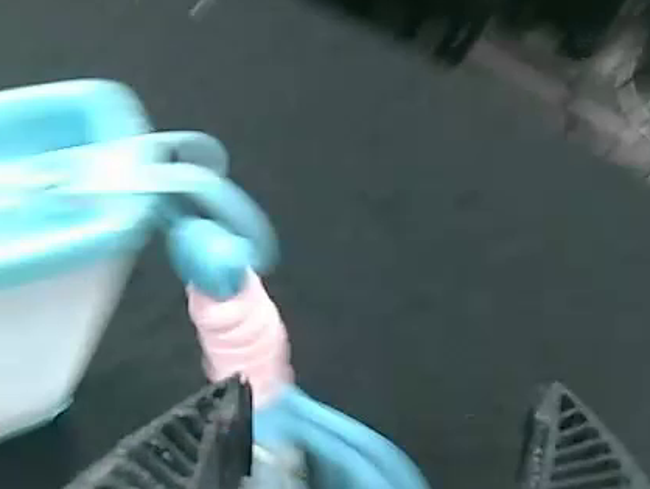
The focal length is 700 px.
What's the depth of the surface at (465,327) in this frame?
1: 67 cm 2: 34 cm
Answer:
2
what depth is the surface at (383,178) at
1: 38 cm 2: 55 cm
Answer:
1
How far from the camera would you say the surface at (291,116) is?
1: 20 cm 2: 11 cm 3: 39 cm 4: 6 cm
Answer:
3
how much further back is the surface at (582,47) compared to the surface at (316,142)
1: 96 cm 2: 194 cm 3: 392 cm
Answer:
1
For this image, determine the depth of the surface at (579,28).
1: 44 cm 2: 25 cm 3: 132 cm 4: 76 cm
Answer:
3
